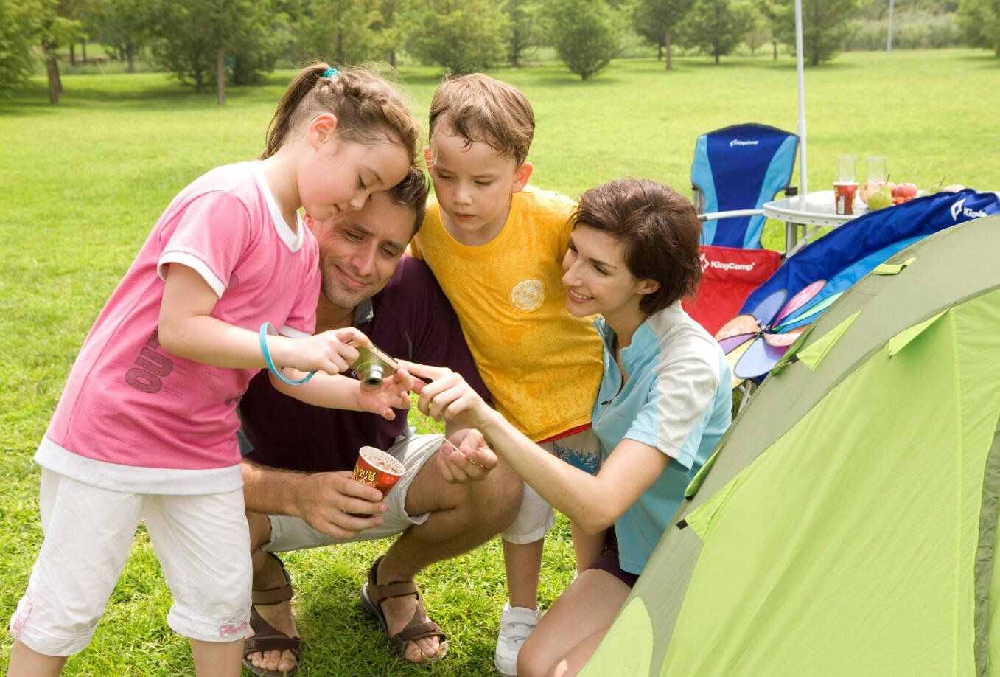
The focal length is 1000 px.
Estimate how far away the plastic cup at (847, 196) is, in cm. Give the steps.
Endpoints: (845, 181), (845, 215)
Actual size: about 18.0 cm
Apparent size = 215 - 181 = 34 px
Distance = focal length * actual size / apparent size = 1000 * 18.0 / 34 = 529.4 cm
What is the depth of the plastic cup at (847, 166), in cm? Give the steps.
Endpoints: (847, 153), (846, 183)
Actual size: about 16.4 cm
Apparent size = sqrt((847 - 846)^2 + (183 - 153)^2) = 30 px
Distance = focal length * actual size / apparent size = 1000 * 16.4 / 30 = 546.7 cm
